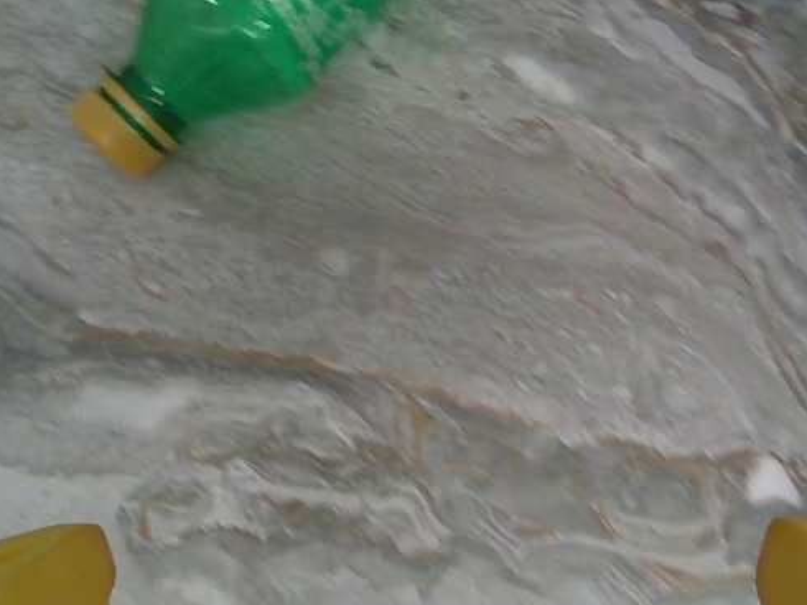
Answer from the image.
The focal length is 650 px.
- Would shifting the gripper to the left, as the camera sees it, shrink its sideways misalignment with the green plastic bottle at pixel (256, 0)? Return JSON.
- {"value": "yes"}
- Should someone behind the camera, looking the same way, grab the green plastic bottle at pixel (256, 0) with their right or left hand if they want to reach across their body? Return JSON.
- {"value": "right"}
